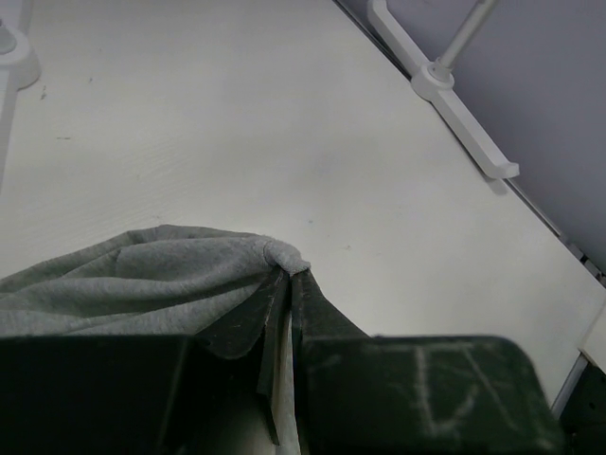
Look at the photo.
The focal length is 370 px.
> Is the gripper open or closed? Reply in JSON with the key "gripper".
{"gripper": "closed"}
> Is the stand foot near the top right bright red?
No, it's white.
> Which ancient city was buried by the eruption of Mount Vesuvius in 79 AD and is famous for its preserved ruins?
Pompeii was buried by the eruption of Mount Vesuvius.
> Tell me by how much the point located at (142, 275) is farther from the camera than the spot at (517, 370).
19.4 centimeters.
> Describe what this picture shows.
A dark gripper holds a piece of grey cloth above a pale tabletop, with white stand parts near the table's edges.
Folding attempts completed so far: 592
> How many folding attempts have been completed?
592 attempts
